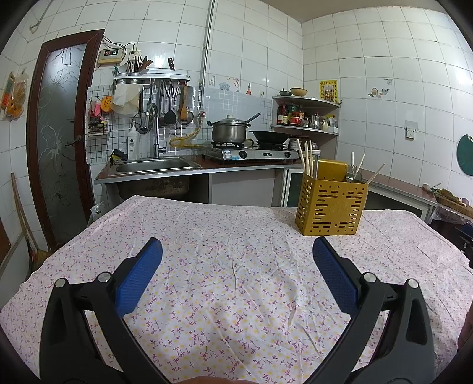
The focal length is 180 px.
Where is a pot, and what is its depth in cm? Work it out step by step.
Position in the image: (229, 130)
Edges: (233, 118), (236, 143)
Size in the image = sqrt((236 - 233)^2 + (143 - 118)^2) = 25 px
Actual size: about 17.3 cm
Depth = focal length * actual size / size in the image = 180 * 17.3 / 25 = 124.6 cm
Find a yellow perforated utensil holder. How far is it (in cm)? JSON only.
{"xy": [330, 207], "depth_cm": 35.7}
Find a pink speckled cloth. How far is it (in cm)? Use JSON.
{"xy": [237, 300], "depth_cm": 20.6}
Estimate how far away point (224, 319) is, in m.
0.175
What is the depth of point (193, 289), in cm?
21.7
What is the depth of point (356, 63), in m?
1.268
